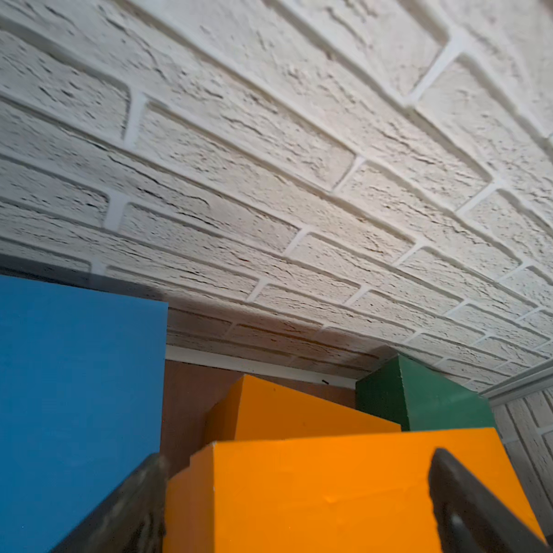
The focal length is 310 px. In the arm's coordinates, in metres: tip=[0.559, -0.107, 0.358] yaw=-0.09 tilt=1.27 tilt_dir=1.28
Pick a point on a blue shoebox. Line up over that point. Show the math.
Blue shoebox: at (9, 407)
Where the gripper would land: (144, 534)
Offset right in the image ≈ -0.117 m
Offset up in the image ≈ 0.066 m
Image right, in the arm's axes = (cos(yaw), sin(yaw)) = (cos(-0.09), sin(-0.09)) = (0.996, -0.090)
Image up, in the arm's axes = (-sin(yaw), cos(yaw)) = (0.090, 0.996)
Move = offset right · image right + offset up · image up = -0.117 · (0.996, -0.090) + 0.066 · (0.090, 0.996) = (-0.111, 0.076) m
Goal = tip + move = (0.559, -0.107) + (-0.111, 0.076) = (0.448, -0.031) m
Length of the move = √((-0.111)² + 0.076²) = 0.135 m
Lined up before the move (within 0.02 m)? 0.135 ≥ 0.02, so no
